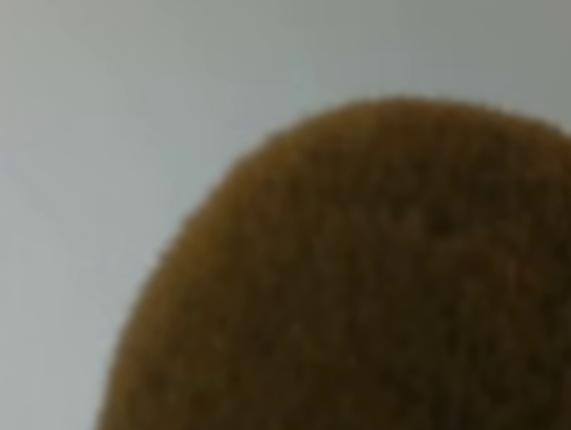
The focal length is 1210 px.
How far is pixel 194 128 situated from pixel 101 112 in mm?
18

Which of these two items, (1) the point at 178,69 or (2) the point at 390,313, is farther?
(1) the point at 178,69

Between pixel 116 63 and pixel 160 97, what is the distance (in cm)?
1.1

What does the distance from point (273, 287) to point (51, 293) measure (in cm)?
14.8

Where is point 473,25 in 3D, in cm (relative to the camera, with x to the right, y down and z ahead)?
(3.4, -3.4, 21.9)

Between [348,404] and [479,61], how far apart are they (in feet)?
0.47

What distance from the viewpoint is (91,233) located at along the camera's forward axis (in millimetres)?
230

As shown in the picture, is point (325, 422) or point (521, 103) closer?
point (325, 422)

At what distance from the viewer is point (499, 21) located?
218 mm

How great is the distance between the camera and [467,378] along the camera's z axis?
8.5 cm

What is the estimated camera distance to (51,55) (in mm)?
235

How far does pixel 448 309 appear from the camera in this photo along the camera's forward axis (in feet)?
0.28

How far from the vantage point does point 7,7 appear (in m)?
0.24

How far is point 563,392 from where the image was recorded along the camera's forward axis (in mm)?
84

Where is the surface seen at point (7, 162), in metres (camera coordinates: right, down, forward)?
(-0.053, -0.010, 0.235)

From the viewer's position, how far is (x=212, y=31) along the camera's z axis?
22.9 cm

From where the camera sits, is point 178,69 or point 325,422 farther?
point 178,69

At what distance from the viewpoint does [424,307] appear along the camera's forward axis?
3.42 inches

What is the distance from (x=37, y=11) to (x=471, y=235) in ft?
0.54

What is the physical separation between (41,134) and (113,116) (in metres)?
0.01

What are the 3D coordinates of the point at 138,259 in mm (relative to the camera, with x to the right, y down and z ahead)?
(-27, 8, 227)
